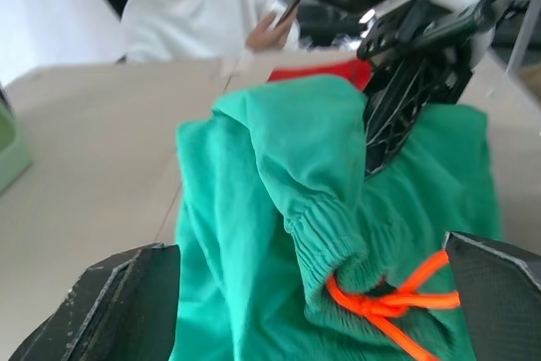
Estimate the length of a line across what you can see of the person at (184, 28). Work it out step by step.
Real size ≈ 40.2 cm
Endpoints: (124, 28), (298, 28)
Apparent size = 298 - 124 = 174 px
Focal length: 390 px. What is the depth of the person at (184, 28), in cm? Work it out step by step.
Depth = focal length · real size / apparent size = 390 · 40.2 / 174 = 90.1 cm
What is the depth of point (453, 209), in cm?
20.4
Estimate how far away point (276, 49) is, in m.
0.932
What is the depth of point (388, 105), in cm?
20.6
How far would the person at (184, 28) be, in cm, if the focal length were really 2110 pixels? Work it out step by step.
Depth = focal length · real size / apparent size = 2110 · 40.2 / 174 = 487.5 cm
